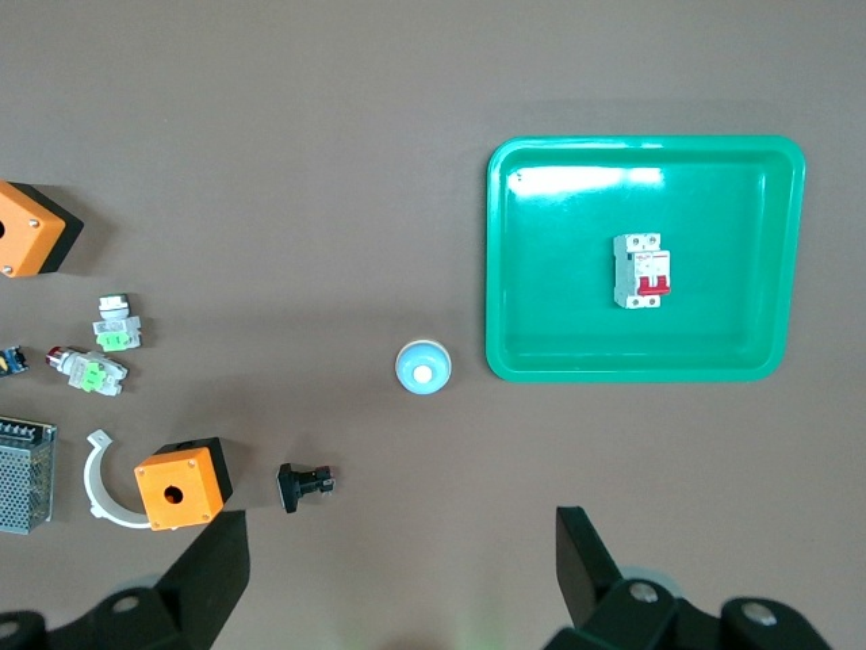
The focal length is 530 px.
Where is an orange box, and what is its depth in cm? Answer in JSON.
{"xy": [30, 230], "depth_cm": 52.4}
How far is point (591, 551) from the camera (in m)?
0.123
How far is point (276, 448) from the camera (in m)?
0.635
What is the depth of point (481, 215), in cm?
58.0
